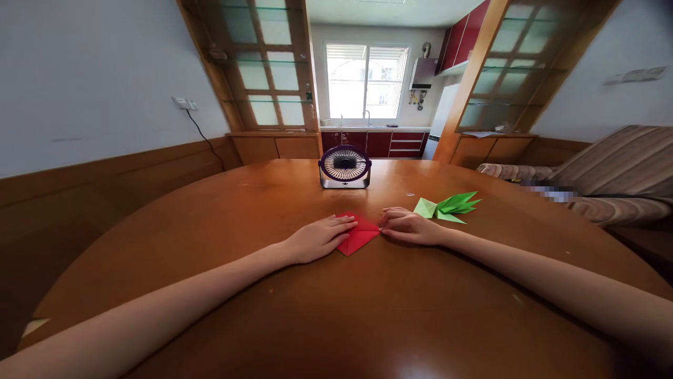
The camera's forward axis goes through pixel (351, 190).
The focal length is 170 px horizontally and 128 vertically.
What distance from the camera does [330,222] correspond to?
321mm

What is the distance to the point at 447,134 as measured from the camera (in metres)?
1.865

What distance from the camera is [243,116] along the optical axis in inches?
68.69

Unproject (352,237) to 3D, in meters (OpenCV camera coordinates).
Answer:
(0.002, 0.120, 0.325)

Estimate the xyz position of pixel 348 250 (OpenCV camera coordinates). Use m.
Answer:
(-0.007, 0.141, 0.299)

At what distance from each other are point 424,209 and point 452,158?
1.809 meters

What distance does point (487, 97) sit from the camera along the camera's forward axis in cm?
171.0

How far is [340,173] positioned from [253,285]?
0.399 m

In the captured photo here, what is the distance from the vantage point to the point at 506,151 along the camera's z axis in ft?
6.138

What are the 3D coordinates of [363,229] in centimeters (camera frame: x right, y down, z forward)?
(2.4, 10.6, 34.9)

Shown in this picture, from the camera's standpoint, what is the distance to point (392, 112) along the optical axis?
10.544 feet

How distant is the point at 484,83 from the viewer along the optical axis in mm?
1595

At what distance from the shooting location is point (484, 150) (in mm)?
1830

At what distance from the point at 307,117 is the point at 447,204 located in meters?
1.866

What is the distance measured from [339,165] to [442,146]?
6.079 ft

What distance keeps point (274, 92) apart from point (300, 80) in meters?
0.316

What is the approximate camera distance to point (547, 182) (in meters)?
1.621
